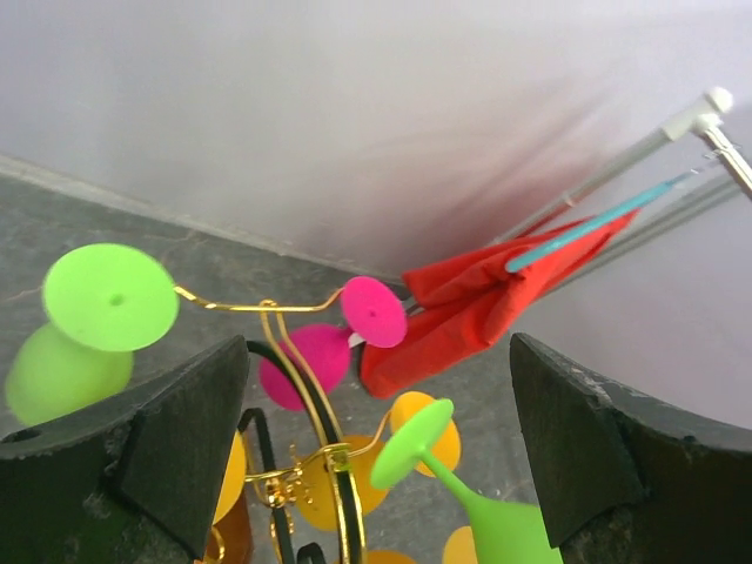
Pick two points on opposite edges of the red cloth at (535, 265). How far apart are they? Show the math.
Actual span ≈ 44.1 cm
Edges: (364, 351), (634, 216)
Apparent span = √((634 − 364)² + (351 − 216)²) = 302 px
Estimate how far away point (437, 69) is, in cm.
50.0
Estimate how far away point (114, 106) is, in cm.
48.8
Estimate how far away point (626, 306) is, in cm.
91.8
